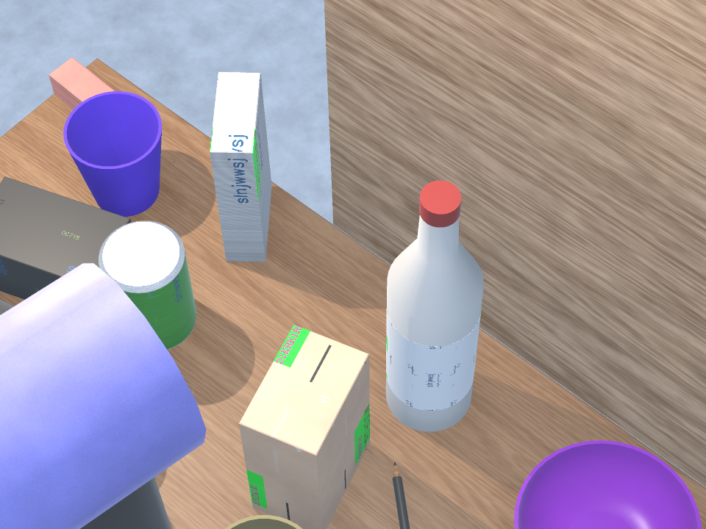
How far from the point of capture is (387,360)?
1301mm

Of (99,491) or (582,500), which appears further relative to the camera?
(582,500)

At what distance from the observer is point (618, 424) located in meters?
2.138

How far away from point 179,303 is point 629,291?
731mm

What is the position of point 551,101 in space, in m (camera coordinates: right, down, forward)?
(0.223, -0.183, 1.728)

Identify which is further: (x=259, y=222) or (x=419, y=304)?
(x=259, y=222)

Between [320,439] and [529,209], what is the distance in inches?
32.04

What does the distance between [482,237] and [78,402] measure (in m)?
1.373

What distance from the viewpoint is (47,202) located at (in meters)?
1.398

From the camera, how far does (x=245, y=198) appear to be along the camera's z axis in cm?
135.7

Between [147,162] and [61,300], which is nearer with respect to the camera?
[61,300]

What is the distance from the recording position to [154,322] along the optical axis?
1.345 metres

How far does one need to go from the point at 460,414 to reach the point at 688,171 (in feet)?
1.517

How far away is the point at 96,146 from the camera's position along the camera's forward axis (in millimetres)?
1470

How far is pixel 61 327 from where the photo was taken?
2.371 ft

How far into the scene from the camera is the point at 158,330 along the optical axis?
1.358 m

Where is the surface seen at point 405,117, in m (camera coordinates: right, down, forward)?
(0.067, -0.188, 1.971)
